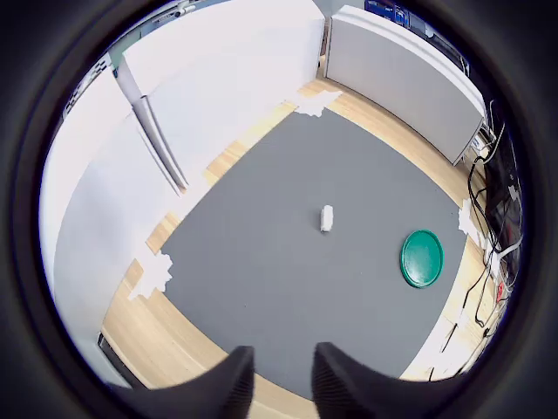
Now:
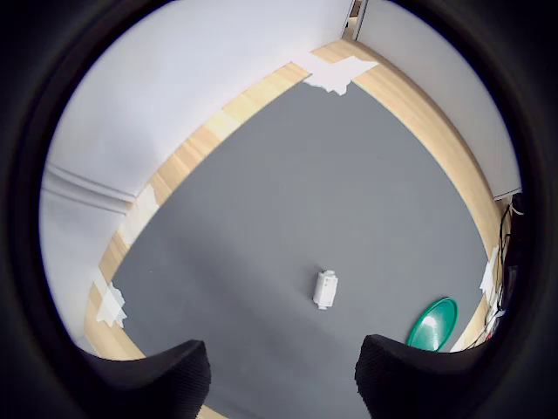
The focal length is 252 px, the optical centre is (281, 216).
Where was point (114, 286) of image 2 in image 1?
[162, 253]
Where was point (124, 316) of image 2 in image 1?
[169, 278]
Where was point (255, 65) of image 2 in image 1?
[265, 101]
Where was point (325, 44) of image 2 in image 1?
[305, 84]
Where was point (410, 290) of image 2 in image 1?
[388, 223]
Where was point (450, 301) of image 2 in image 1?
[428, 233]
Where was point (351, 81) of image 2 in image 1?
[325, 107]
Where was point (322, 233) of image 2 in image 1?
[319, 191]
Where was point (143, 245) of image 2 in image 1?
[196, 214]
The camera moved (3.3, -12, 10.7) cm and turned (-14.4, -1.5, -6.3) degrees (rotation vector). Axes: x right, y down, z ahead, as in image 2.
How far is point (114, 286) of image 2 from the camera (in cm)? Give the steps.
Match in image 1: (162, 253)
Lens distortion: too large to triangulate
Depth: about 19.0 cm
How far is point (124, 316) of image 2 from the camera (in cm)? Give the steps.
Match in image 1: (169, 278)
Lens distortion: too large to triangulate
Depth: about 18.5 cm
